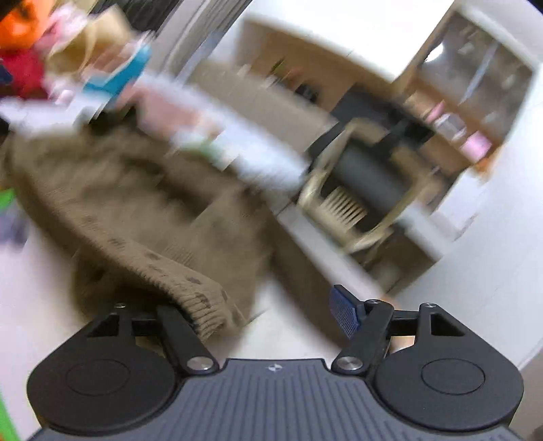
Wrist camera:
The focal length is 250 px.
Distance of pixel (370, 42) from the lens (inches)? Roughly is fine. 51 inches
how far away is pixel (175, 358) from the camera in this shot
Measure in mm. 61 millimeters
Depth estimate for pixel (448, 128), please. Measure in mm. 1518 millimeters
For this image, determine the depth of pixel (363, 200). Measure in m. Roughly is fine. 1.15 meters
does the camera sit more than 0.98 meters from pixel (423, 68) Yes
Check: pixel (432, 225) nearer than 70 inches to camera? Yes
